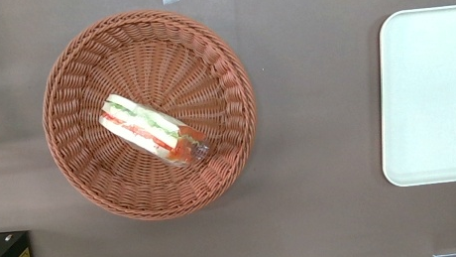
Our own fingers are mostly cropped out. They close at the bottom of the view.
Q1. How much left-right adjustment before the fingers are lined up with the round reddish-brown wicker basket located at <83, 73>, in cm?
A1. Left by 14.7cm

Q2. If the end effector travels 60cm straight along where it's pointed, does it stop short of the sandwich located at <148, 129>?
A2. No

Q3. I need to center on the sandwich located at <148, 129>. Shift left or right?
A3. Left

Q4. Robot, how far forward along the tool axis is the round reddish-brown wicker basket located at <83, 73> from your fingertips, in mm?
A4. Around 410mm

